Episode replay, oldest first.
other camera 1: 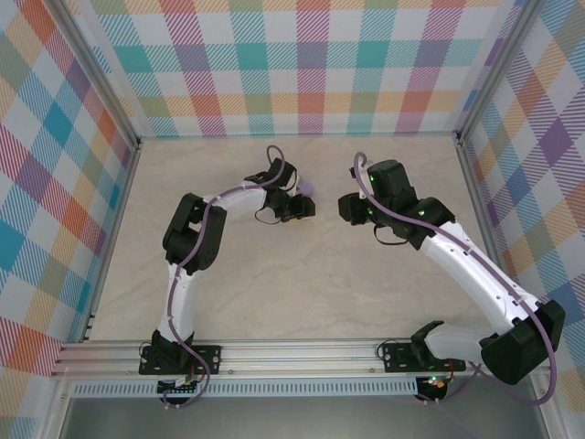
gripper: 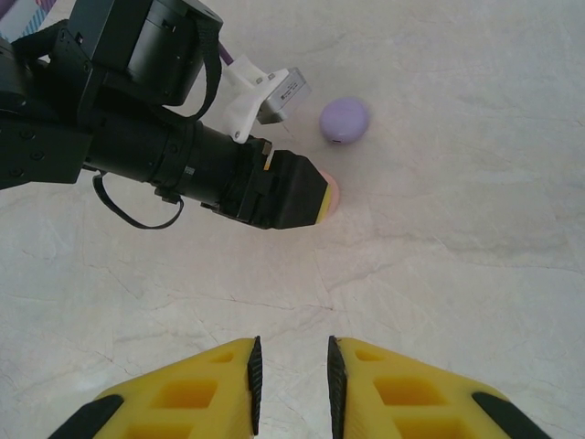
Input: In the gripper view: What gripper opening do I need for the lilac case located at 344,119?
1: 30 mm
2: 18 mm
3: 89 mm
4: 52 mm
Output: 4: 52 mm
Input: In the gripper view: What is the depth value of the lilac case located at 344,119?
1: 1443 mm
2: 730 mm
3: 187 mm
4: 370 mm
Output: 4: 370 mm
